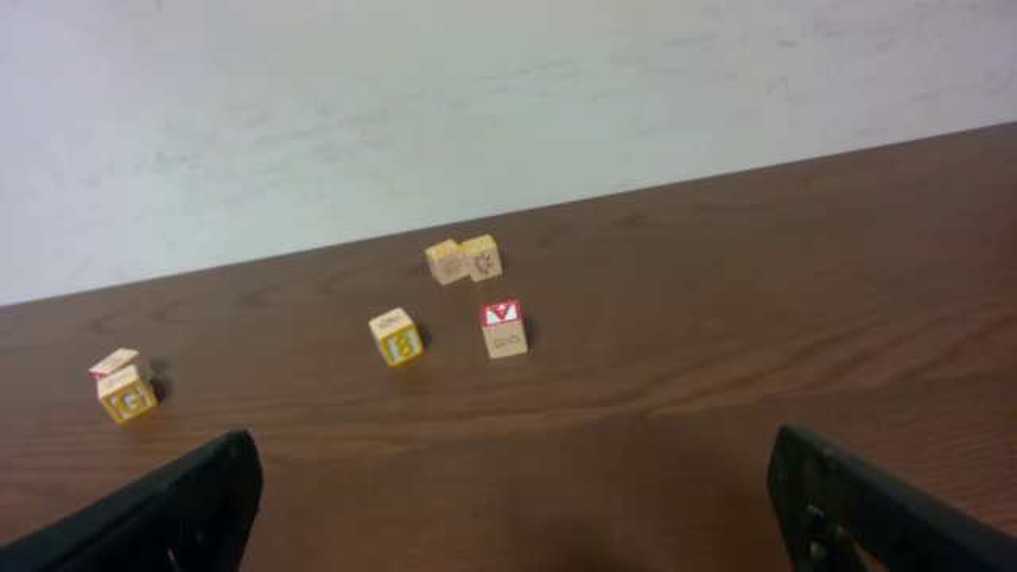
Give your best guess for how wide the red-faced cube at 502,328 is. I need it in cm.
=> About 2.9 cm, judging by the image.
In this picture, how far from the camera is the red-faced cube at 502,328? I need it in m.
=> It's about 0.373 m away.
